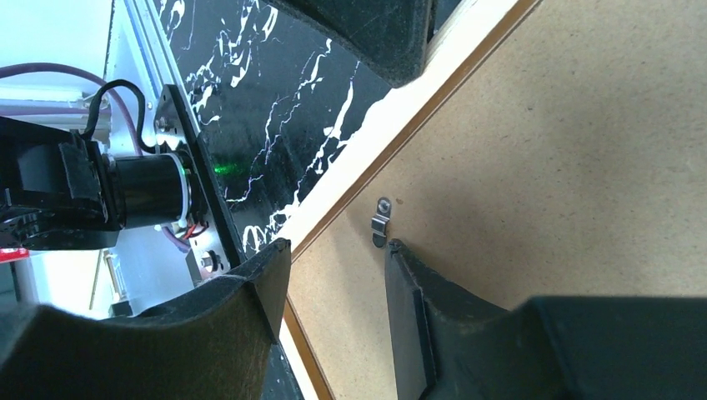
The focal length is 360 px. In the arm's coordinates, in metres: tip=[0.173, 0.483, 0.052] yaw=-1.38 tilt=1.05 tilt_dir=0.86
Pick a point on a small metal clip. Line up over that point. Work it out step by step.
Small metal clip: pixel (381, 218)
Going straight down, the gripper lands at: (370, 238)
Gap right in the picture ≈ 0.008 m
Gap up in the picture ≈ 0.011 m
Picture right, in the arm's axes = (cos(yaw), sin(yaw)) = (cos(-1.38), sin(-1.38)) = (0.190, -0.982)
Picture up, in the arm's axes = (-sin(yaw), cos(yaw)) = (0.982, 0.190)
Move = gap right * picture right + gap up * picture up = 0.008 * (0.190, -0.982) + 0.011 * (0.982, 0.190) = (0.012, -0.006) m
Goal = tip + move = (0.173, 0.483) + (0.012, -0.006) = (0.185, 0.477) m
Distance to move = sqrt(0.012^2 + (-0.006)^2) = 0.013 m
Lined up to begin with (within 0.02 m)? 0.013 < 0.02, so yes
